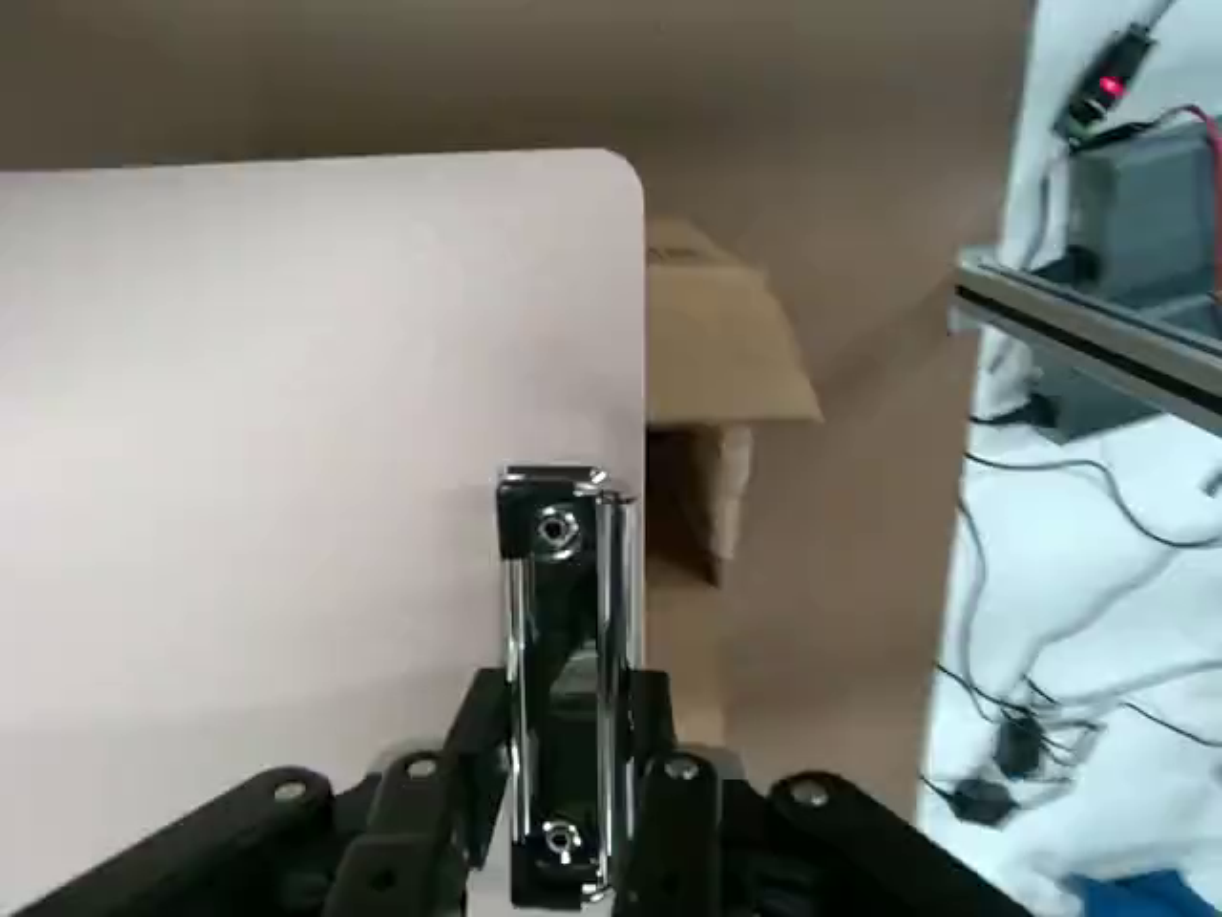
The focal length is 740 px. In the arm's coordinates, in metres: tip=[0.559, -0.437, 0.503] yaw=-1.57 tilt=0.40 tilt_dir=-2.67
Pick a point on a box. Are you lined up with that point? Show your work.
Box: at (722, 358)
Where the gripper would land: (575, 709)
Gap right in the image ≈ 0.107 m
Gap up in the image ≈ -0.010 m (measured parallel to the ground, though from here the point appears above the landing spot)
Image right, in the arm's axes = (cos(yaw), sin(yaw)) = (cos(-1.57), sin(-1.57)) = (0.001, -1.000)
Image up, in the arm's axes = (-sin(yaw), cos(yaw)) = (1.000, 0.001)
Move = gap right · image right + gap up · image up = 0.107 · (0.001, -1.000) + (-0.010) · (1.000, 0.001) = (-0.010, -0.107) m
New position = tip + move = (0.559, -0.437) + (-0.010, -0.107) = (0.549, -0.544) m
Distance to move = √((-0.010)² + (-0.107)²) = 0.107 m
Lined up (within 0.02 m)? 0.107 ≥ 0.02, so no
